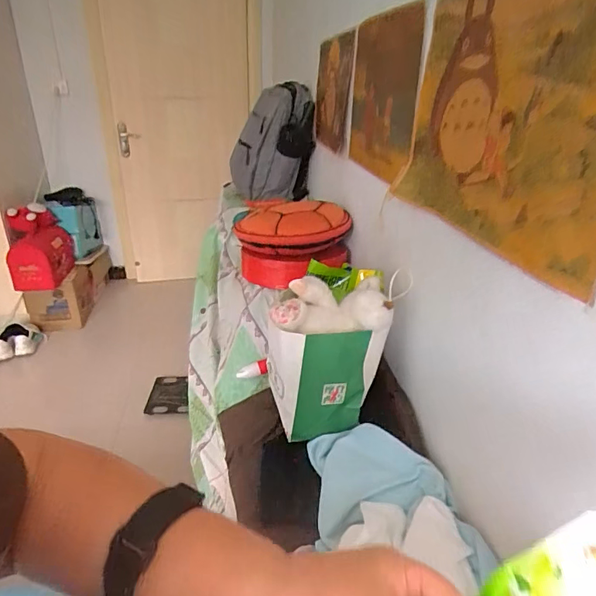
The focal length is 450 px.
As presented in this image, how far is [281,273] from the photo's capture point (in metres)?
1.111

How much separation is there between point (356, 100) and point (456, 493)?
2.789 feet

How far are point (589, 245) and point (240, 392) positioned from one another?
784mm

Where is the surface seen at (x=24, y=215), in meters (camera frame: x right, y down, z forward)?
(-1.532, -0.465, 2.513)

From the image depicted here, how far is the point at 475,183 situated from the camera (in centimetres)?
57.7

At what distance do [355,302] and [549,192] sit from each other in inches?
15.16

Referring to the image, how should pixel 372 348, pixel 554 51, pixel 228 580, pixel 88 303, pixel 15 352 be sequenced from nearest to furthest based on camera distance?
pixel 228 580 → pixel 554 51 → pixel 372 348 → pixel 15 352 → pixel 88 303

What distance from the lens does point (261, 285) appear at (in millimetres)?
1153

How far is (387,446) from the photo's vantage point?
760mm

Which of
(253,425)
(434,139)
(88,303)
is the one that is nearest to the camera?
(434,139)

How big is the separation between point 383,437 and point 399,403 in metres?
0.114

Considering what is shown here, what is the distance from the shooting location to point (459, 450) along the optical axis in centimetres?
68.9

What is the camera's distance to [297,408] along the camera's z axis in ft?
2.593

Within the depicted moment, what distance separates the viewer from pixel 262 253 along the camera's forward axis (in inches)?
45.04

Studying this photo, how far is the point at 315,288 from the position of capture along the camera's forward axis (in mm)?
793

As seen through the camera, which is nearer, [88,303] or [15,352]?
[15,352]

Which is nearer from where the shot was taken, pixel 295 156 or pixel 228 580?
pixel 228 580

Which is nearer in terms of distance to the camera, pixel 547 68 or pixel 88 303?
pixel 547 68

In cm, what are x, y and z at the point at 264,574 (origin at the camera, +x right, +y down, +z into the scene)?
(-1.8, 14.9, 24.1)

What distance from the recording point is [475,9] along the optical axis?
506mm

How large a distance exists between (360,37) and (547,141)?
502 millimetres

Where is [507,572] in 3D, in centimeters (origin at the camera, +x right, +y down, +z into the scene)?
(11.5, 15.1, 24.6)

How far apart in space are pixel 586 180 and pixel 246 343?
2.621 feet
